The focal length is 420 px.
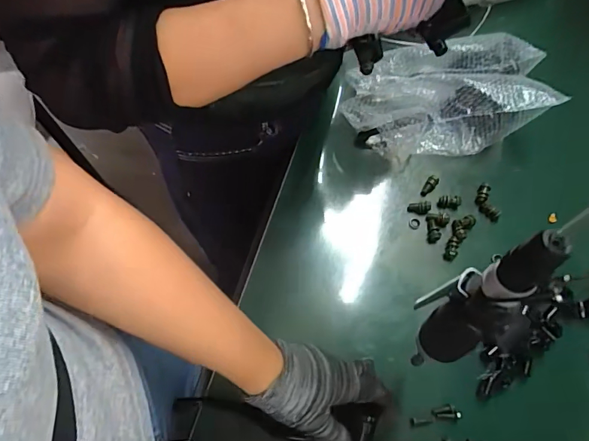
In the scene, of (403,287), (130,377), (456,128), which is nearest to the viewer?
(130,377)

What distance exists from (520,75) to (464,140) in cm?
11.7

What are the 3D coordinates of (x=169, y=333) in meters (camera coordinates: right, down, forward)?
(-0.104, 0.094, 0.351)

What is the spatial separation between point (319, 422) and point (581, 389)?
3.072 feet

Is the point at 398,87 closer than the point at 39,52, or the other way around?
the point at 39,52

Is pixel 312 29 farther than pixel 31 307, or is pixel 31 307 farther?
pixel 312 29

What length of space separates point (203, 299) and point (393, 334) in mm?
290

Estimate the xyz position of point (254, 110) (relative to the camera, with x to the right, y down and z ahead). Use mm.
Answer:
(-46, -128, 491)

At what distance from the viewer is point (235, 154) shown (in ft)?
1.900

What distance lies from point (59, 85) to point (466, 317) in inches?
13.07

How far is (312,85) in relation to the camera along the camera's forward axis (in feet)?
1.777

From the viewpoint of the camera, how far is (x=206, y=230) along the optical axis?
27.52 inches

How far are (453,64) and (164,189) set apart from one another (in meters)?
0.488

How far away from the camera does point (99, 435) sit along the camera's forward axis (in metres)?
0.275

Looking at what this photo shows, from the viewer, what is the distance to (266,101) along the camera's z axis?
0.489 meters

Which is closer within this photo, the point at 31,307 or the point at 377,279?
the point at 31,307

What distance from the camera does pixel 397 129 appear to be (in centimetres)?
62.5

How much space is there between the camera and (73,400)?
0.267 meters

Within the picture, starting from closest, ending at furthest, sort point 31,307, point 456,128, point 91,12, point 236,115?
1. point 31,307
2. point 91,12
3. point 236,115
4. point 456,128

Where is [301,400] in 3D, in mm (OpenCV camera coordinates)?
(6, 169, 395)

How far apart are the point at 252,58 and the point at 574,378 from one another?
1.136 metres

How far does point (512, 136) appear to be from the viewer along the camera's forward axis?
65.6 cm

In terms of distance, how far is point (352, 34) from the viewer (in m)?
0.329
